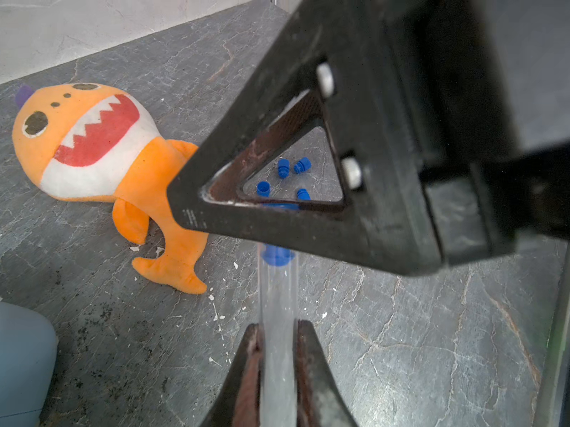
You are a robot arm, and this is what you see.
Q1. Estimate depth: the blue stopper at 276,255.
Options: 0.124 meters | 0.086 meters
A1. 0.086 meters

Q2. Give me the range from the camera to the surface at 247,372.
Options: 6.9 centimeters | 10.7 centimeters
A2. 6.9 centimeters

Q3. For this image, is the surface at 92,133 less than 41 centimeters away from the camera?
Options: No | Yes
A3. Yes

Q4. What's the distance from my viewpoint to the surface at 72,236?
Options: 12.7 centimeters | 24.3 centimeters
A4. 24.3 centimeters

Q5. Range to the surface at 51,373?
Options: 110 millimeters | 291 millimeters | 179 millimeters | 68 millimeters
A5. 179 millimeters

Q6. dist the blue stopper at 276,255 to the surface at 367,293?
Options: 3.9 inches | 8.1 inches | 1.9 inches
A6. 8.1 inches

